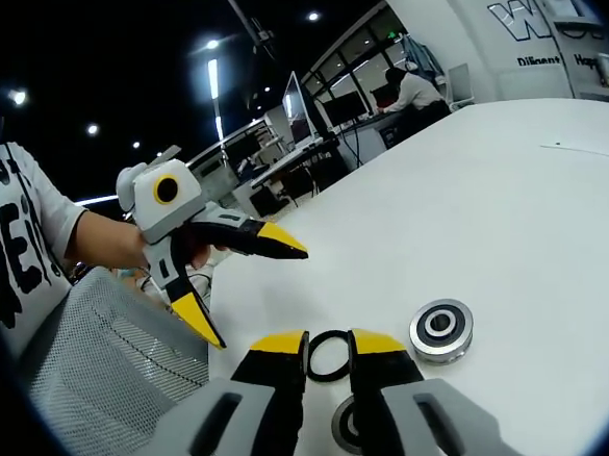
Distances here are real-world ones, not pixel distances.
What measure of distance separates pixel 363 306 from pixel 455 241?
0.109m

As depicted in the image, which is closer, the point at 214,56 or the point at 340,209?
the point at 340,209

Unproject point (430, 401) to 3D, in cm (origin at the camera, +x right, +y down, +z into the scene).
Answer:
(3.5, 5.0, 4.1)

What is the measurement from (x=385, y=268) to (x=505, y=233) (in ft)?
0.416

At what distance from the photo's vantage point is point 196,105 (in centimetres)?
319.2

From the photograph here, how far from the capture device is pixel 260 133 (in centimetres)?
473.2

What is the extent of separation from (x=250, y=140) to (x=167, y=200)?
11.600ft

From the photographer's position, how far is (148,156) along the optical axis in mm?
3572

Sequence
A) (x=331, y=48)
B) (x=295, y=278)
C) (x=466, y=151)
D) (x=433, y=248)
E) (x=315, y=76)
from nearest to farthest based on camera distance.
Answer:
(x=433, y=248)
(x=295, y=278)
(x=466, y=151)
(x=331, y=48)
(x=315, y=76)

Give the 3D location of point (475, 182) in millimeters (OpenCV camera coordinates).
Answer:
(231, -62, 231)

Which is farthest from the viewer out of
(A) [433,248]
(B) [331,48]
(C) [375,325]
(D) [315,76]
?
(D) [315,76]

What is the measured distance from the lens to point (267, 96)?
4.277 meters

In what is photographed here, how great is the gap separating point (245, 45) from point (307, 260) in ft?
11.092

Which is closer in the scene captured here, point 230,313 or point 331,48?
point 230,313

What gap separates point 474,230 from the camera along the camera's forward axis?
0.559ft

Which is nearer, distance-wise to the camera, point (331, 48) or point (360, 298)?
point (360, 298)

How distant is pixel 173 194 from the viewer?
0.179 meters

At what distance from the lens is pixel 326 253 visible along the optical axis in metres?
0.294

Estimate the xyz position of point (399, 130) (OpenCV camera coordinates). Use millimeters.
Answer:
(847, -889, 1735)

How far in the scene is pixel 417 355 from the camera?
0.370ft

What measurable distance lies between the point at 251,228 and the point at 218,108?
171.39 inches

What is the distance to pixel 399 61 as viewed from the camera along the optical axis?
8.055 feet

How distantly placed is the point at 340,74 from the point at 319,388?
4.638 metres
